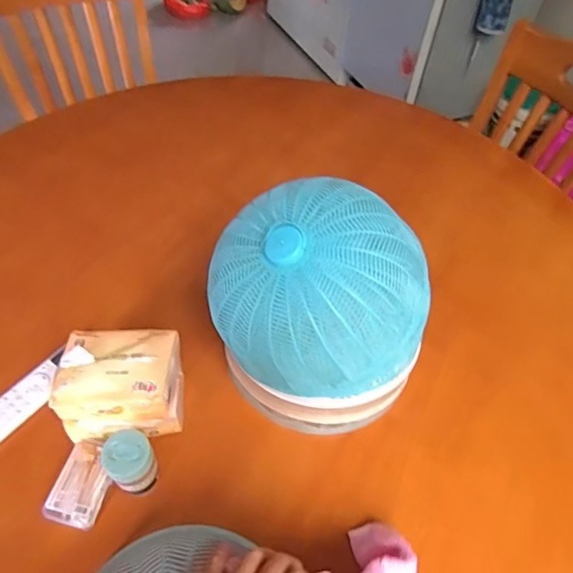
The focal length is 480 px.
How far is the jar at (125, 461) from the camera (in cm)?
51.8
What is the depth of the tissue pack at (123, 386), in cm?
56.0
